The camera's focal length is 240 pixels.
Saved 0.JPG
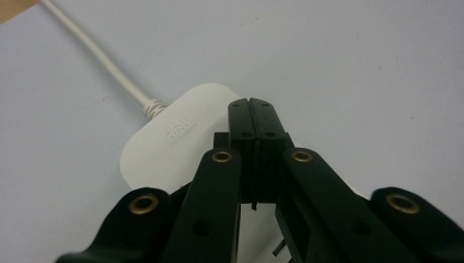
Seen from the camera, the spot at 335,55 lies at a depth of 174 mm.
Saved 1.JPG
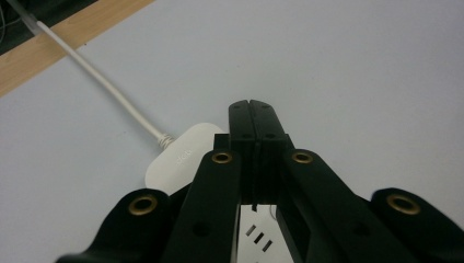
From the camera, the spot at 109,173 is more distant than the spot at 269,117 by 100 mm.
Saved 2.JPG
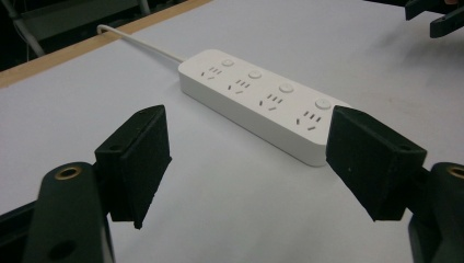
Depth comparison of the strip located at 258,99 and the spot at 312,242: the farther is the strip located at 258,99.
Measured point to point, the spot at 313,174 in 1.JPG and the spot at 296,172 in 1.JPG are 5 mm apart.
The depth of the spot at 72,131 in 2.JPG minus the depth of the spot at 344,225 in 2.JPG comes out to 79 mm.
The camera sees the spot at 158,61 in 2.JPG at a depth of 363 mm.
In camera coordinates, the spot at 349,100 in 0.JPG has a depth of 157 mm.
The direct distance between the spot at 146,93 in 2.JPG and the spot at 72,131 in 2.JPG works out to 95 mm.
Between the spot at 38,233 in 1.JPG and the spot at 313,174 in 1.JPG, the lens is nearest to the spot at 313,174 in 1.JPG.
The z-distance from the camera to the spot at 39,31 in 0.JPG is 199 mm.
